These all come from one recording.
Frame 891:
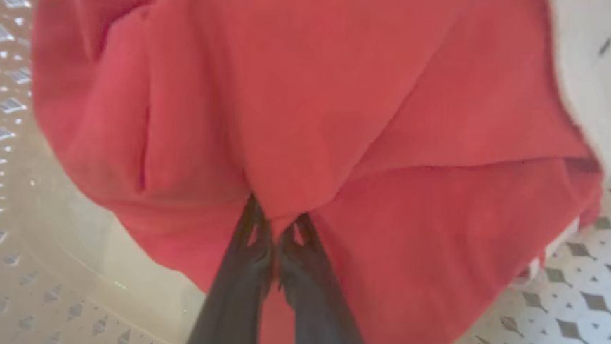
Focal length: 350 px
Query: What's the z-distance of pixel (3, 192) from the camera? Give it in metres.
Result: 0.131
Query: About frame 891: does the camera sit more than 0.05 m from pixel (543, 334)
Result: yes
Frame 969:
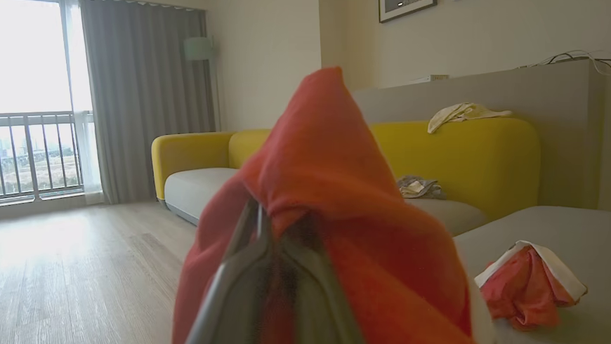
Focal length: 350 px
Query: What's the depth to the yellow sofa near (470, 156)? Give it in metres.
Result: 1.363
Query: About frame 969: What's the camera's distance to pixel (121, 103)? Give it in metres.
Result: 3.274
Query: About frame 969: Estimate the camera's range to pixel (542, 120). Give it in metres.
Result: 1.368
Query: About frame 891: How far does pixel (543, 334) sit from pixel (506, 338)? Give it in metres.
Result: 0.013
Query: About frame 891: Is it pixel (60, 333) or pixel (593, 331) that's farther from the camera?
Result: pixel (60, 333)
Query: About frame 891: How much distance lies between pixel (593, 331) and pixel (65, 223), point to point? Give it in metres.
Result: 0.207
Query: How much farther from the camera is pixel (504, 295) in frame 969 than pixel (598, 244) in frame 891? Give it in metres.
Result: 0.402
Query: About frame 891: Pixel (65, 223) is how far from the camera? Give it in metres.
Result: 0.148
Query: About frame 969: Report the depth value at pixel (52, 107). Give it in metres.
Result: 3.019
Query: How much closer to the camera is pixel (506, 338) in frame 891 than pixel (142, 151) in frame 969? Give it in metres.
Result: 3.285
